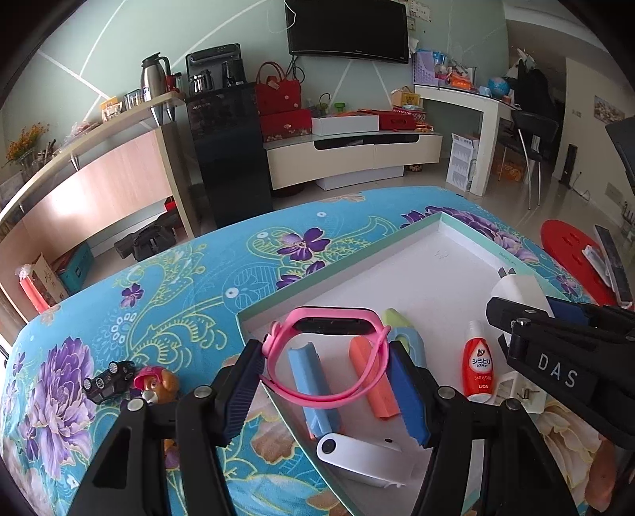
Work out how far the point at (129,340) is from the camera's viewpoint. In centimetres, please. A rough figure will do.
It's roughly 21cm from the lens.
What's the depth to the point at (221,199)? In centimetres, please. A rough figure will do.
I'd say 110cm.
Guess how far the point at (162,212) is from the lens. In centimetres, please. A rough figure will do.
Estimated at 125cm.
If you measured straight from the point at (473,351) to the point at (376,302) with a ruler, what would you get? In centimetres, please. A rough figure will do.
Somewhere around 11cm.
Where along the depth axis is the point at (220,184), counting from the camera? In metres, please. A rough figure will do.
It's 1.05m away.
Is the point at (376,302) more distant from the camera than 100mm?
Yes.
